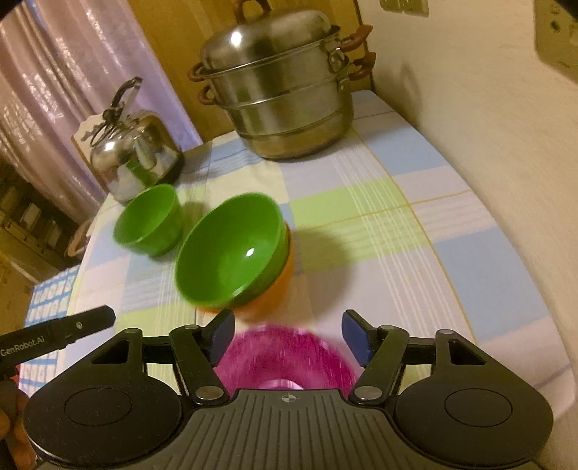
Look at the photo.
<question>The steel kettle @ [135, 152]: less than 40 centimetres from camera?</question>
<answer>No.</answer>
<question>What's the camera's distance to point [508, 273]? Roughly is fine. Write numbers in words.</question>
<answer>Twenty-six centimetres.</answer>
<question>How far away from the viewer does the magenta bowl @ [285, 355] sit? Roughly is fine. Write numbers in words.</question>
<answer>Twenty-seven centimetres.</answer>
<question>Identify the one closer to the camera: the tall steel steamer pot @ [278, 87] or the smaller green bowl @ [149, 219].</question>
<answer>The tall steel steamer pot.</answer>
<question>Given the large green bowl @ [231, 253] and the orange bowl @ [269, 294], return the one farther from the camera.</question>
<answer>The large green bowl.</answer>
<question>How far does the camera sit from point [487, 361]? Roughly is fine. Write numbers in words.</question>
<answer>Six centimetres.</answer>
<question>Point [325, 230] is how far from the camera? Roughly is fine. Write numbers in words.</question>
<answer>Thirty-nine centimetres.</answer>
<question>How far back from the lens is point [340, 87]? Roughly is fine. Write numbers in words.</question>
<answer>Forty-one centimetres.</answer>
